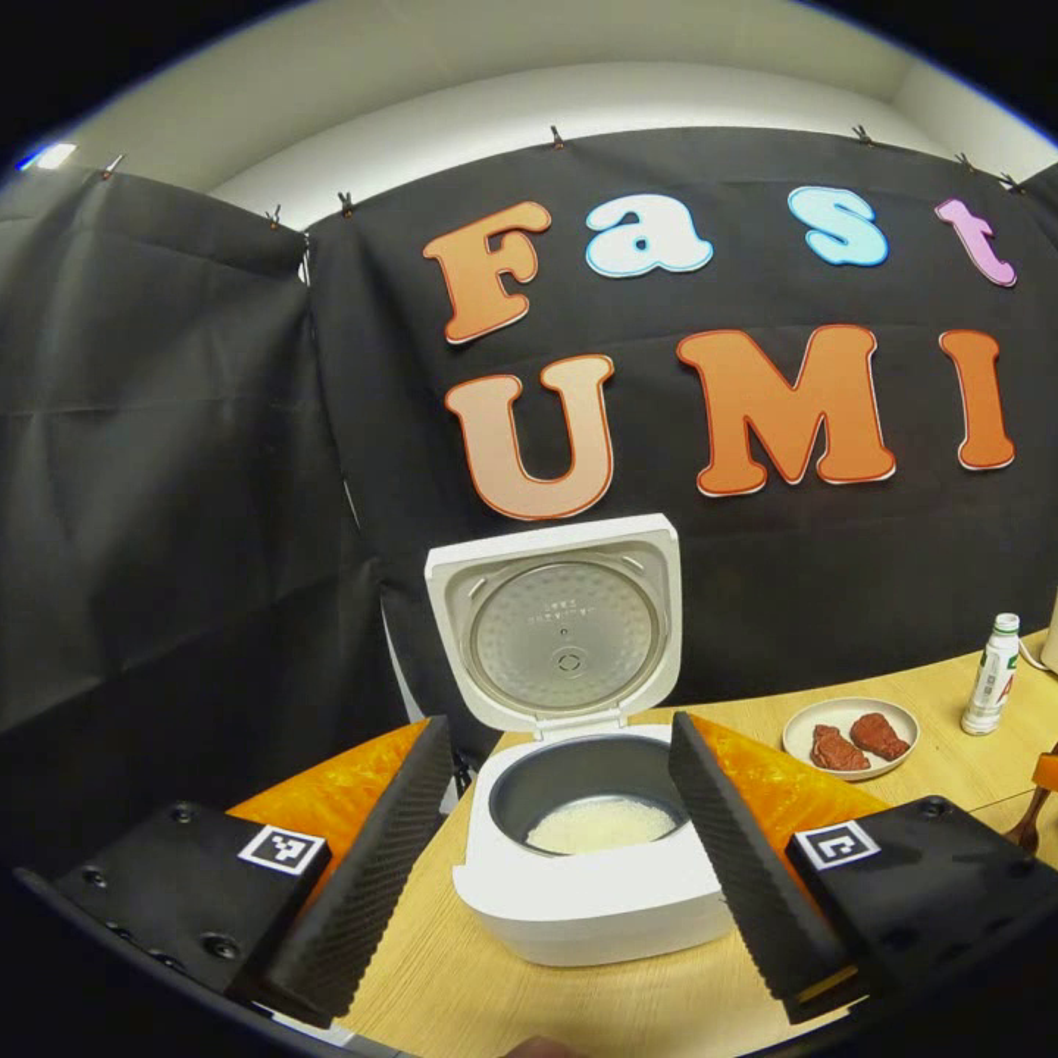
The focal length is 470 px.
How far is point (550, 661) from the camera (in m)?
0.468
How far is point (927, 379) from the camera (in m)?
0.577
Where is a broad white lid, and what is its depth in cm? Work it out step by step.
Location: (556, 600)
Edge pixels: (443, 641), (679, 613)
Size in pixels = √((679 − 443)² + (641 − 613)²) = 238 px
Actual size ≈ 23.4 cm
Depth = focal length × actual size ÷ size in pixels = 470 × 23.4 ÷ 238 = 46.2 cm
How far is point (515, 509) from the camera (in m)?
0.869
